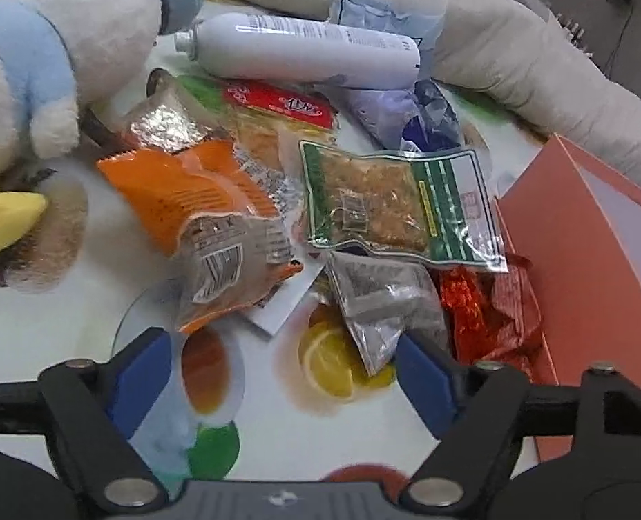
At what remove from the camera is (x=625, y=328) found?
291mm

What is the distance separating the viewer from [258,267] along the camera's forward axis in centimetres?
26.4

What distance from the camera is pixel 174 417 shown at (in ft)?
0.742

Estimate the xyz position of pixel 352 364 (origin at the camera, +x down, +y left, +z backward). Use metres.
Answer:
(0.062, -0.019, -0.301)

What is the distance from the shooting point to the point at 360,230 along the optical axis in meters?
0.343

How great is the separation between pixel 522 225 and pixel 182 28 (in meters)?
0.316

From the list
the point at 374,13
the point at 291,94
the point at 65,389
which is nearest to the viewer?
the point at 65,389

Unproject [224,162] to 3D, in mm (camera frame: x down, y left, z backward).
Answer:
(-56, 54, -289)

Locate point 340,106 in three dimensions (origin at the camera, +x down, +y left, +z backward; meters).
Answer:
(-0.149, -0.021, -0.491)

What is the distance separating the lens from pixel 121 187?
9.19 inches

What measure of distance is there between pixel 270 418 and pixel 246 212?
4.14 inches

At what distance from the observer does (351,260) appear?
1.049 ft

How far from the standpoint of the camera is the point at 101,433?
0.239 feet

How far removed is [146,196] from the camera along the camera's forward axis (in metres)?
0.236

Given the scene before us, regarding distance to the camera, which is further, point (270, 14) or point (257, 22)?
point (270, 14)

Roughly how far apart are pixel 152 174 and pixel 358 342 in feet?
0.487

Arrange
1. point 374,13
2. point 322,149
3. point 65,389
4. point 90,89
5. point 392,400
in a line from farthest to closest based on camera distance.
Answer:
point 374,13
point 322,149
point 392,400
point 90,89
point 65,389

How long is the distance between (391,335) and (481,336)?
0.247 feet

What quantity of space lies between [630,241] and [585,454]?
535 millimetres

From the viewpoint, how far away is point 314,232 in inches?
12.99

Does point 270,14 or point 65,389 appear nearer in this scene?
point 65,389

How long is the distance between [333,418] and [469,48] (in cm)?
56.7

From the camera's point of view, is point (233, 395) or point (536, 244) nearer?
point (233, 395)
